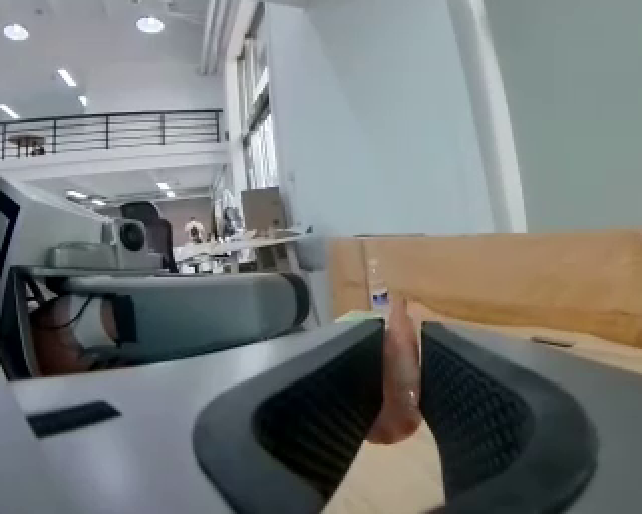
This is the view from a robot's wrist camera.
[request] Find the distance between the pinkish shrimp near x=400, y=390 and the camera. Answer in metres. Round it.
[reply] 0.11
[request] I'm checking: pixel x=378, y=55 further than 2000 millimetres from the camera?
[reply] No
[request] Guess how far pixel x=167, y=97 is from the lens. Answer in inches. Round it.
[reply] 226
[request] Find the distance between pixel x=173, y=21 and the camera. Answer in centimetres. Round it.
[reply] 448
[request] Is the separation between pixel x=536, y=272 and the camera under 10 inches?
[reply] No
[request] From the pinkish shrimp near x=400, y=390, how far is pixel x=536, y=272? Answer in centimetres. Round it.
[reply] 81
